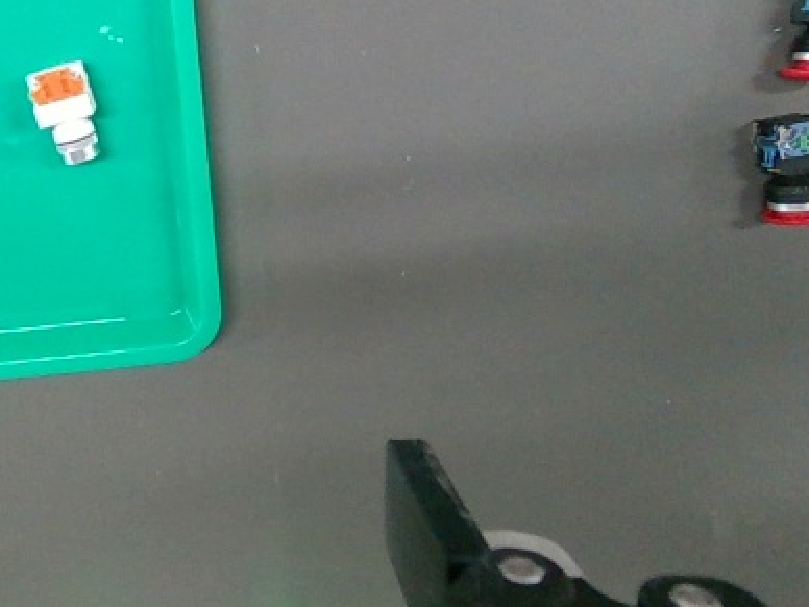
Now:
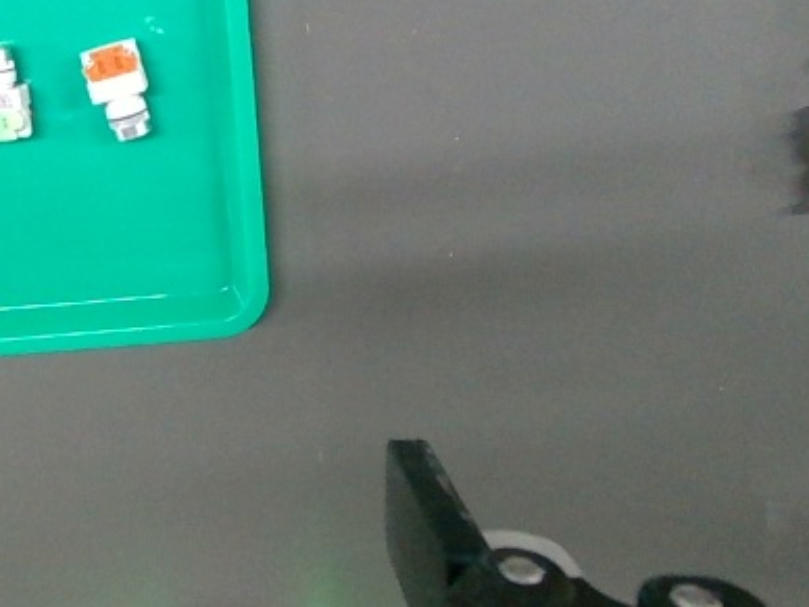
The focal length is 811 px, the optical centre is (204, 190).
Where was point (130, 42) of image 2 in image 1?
[77, 65]
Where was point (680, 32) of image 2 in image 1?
[624, 52]
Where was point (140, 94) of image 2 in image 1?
[88, 117]
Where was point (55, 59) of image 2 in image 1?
[0, 82]
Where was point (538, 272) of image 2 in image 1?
[490, 289]
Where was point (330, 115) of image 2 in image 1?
[281, 136]
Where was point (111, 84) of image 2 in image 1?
[58, 107]
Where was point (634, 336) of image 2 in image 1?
[584, 351]
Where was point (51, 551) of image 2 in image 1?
[4, 581]
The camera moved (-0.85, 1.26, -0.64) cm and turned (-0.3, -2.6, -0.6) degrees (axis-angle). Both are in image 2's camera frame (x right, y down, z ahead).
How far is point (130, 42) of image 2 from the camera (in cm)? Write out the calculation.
Same point in image 1: (77, 65)
Lens distortion: small
Corrected for the turn = (77, 65) rotated by (0.3, 2.6, 0.6) degrees = (116, 60)
Parallax in y = 60 - 42 = 18 px
Pixels from centre = 60 - 190 = -130 px
Depth = (focal length × move down - pixels from centre × move ahead) / parallax = (811 × 1.26 - (-130) × (-0.64)) / 18 = (1021.86 - 83.2) / 18 = 938.66 / 18 = 52.1 cm
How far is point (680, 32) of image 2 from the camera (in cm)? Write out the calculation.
Same point in image 1: (624, 52)
Lens distortion: small
Corrected for the turn = (624, 52) rotated by (0.3, 2.6, 0.6) degrees = (674, 49)
Parallax in y = 49 - 32 = 17 px
Pixels from centre = 49 - 190 = -141 px
Depth = (focal length × move down - pixels from centre × move ahead) / parallax = (811 × 1.26 - (-141) × (-0.64)) / 17 = (1021.86 - 90.24) / 17 = 931.62 / 17 = 54.8 cm
